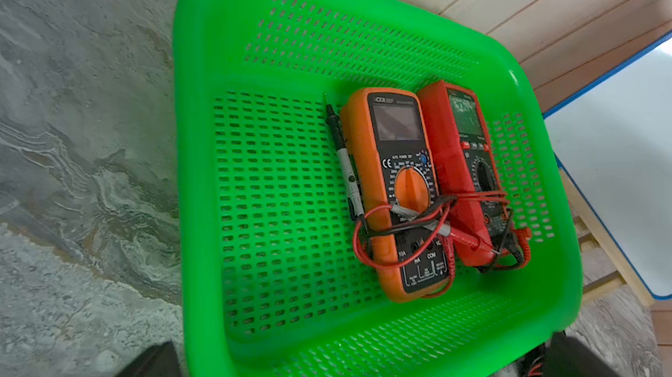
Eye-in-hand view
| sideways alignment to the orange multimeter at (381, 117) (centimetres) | 1.6 to the right |
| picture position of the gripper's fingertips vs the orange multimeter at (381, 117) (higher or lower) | lower |
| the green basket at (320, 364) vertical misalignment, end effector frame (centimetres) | 14.4 down |
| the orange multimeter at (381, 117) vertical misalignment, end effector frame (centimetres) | 5.3 down |
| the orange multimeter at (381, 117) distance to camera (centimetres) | 33.8 |
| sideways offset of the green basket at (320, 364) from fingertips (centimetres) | 2.7 to the left |
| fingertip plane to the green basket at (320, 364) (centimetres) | 9.6 |
